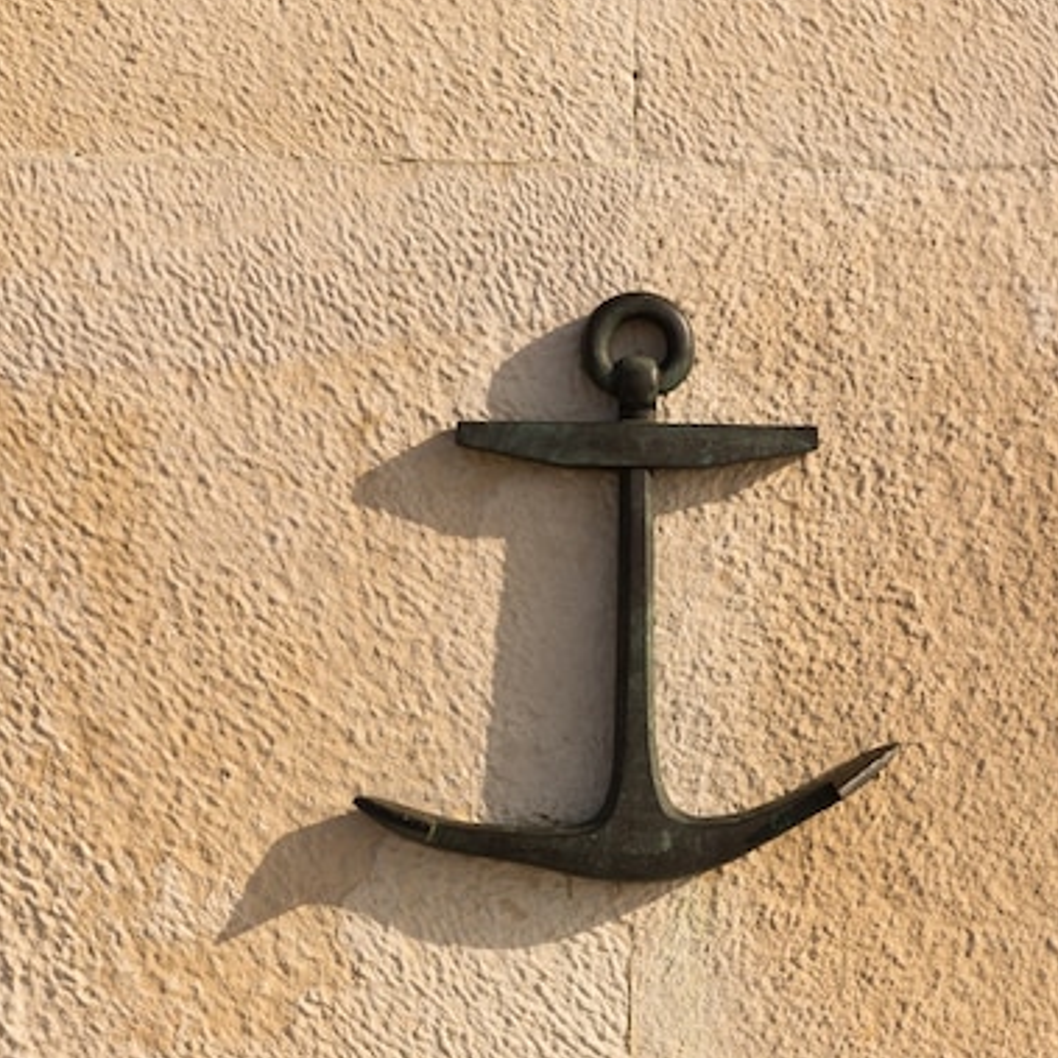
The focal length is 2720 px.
Query: Give the depth of the anchor at (635, 685) relative to the camera. Give it in m.
Result: 1.87 meters
Query: Looking at this photo, what's the depth of the anchor shank at (635, 657) in m?
Result: 1.88 meters
Query: Tell me if the anchor ring at (629, 314) is nearer to the camera than 5 meters. Write 1 for yes and 0 for no.
Result: 1
Query: So how far away from us is the spot at pixel (37, 389) in this picture in m?
Result: 1.88 meters
Query: At what distance from the camera does the spot at pixel (149, 85) appear in m?
Result: 1.91 meters
